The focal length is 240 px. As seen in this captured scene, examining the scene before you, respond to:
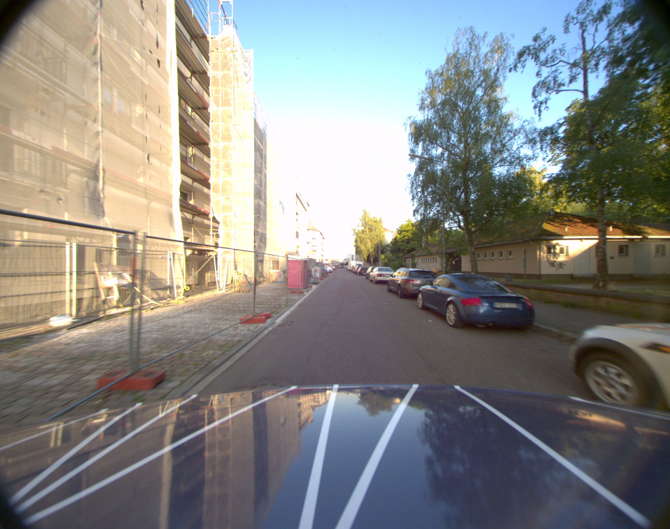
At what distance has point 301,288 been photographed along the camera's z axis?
13.3 metres

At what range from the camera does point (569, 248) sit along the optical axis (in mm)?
17475

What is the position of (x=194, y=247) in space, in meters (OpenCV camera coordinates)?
(-7.23, -1.01, 11.97)

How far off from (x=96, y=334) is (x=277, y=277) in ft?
51.5

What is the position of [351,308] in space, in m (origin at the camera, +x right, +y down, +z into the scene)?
(0.60, 1.63, 9.38)

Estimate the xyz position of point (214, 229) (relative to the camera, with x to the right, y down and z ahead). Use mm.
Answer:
(-8388, -2592, 16267)

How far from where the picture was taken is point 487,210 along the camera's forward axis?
14616 millimetres

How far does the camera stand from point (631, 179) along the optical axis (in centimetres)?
942

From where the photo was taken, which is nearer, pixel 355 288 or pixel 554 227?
pixel 355 288

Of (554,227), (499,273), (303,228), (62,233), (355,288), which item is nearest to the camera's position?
(62,233)

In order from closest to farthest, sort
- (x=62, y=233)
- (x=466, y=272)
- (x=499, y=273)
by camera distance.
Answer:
(x=62, y=233), (x=499, y=273), (x=466, y=272)

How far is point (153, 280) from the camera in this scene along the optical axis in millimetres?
10994

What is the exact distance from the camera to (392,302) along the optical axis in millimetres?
10479

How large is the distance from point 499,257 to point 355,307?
19.8 metres

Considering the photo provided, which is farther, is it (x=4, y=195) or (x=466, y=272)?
(x=466, y=272)

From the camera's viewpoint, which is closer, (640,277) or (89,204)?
(89,204)

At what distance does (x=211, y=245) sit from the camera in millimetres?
15872

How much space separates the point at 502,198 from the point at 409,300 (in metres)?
7.70

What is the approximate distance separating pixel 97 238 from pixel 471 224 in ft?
57.9

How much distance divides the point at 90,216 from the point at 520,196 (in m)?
20.0

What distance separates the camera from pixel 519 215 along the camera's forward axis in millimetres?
14967

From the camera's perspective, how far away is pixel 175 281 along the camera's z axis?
33.2 feet

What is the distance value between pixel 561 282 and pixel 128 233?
84.8 feet
